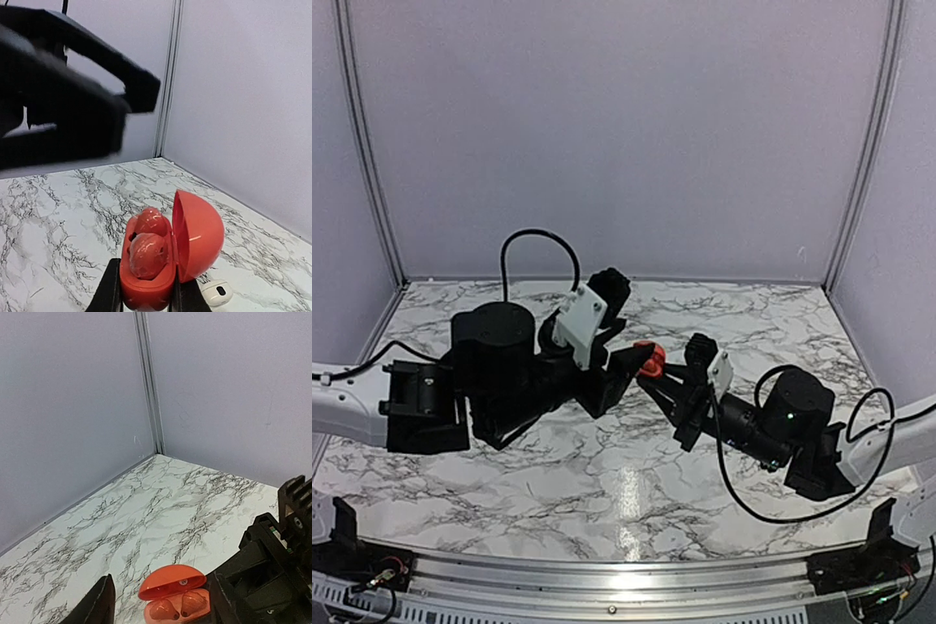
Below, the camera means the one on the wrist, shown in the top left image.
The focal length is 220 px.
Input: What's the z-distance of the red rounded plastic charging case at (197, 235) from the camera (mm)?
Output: 67 mm, roughly.
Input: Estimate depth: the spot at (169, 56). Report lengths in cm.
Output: Somewhere near 85.7 cm.
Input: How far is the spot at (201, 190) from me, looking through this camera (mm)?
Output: That's 687 mm.
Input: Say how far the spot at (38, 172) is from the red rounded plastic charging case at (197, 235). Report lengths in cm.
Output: About 70.2 cm apart.
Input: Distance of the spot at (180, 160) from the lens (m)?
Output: Around 0.887 m.
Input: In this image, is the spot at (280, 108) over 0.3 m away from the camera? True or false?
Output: true
